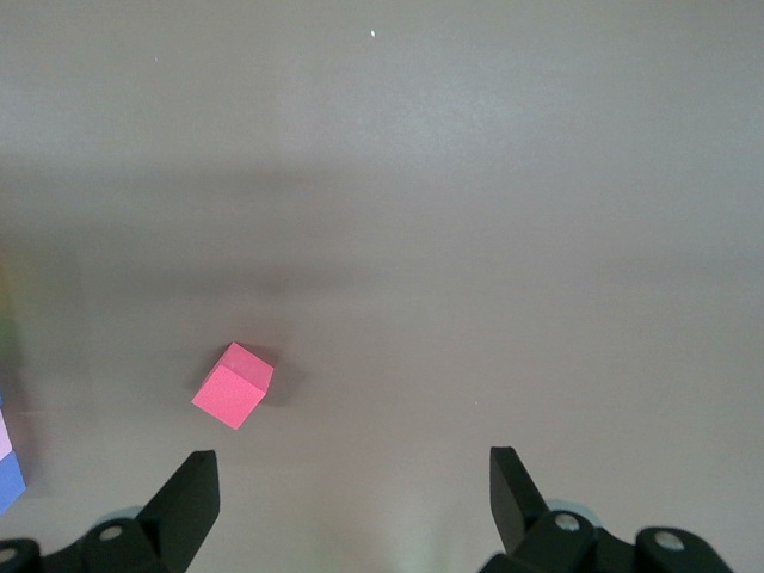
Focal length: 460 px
Input: Determine the left-right offset of the pink block seen at [236, 382] from the fingertips. Answer in a sentence.
Output: Lining my fingers up with the pink block seen at [236, 382] takes a sideways move of 14.9 centimetres left.
Input: In gripper-forward terms, how far away is the pink block seen at [236, 382] from the tips? Answer in a sentence.
Output: In the gripper's forward direction, the gap from the tips to the pink block seen at [236, 382] measures 33.8 centimetres.
